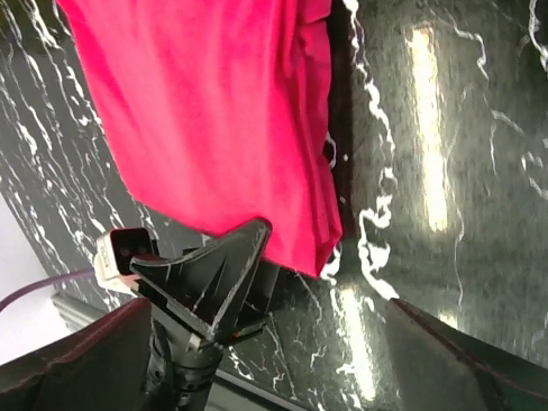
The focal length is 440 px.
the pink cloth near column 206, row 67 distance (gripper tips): 15.9 centimeters.
